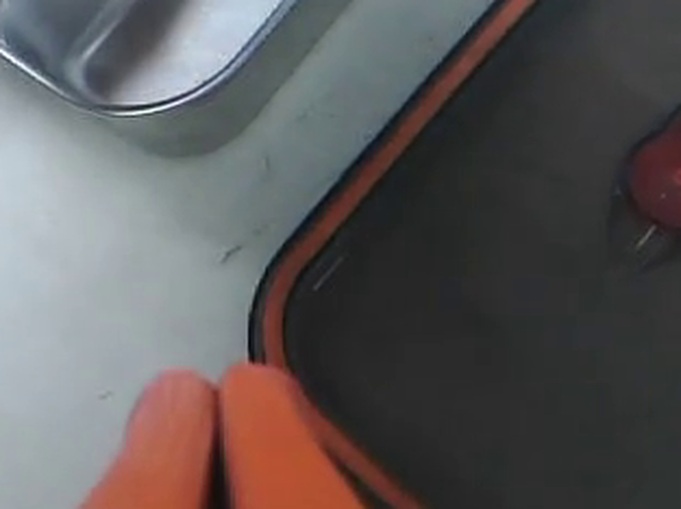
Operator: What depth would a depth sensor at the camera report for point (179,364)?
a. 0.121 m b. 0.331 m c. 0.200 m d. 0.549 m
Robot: b
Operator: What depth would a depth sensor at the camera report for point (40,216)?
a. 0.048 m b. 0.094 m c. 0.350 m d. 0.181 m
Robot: c
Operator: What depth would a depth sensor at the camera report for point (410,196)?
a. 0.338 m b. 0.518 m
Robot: a
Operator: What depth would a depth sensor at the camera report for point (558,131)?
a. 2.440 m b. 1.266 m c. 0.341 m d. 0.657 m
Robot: c
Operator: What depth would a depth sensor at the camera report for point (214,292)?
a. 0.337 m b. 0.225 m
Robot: a
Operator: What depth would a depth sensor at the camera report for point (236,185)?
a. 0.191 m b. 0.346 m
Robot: b
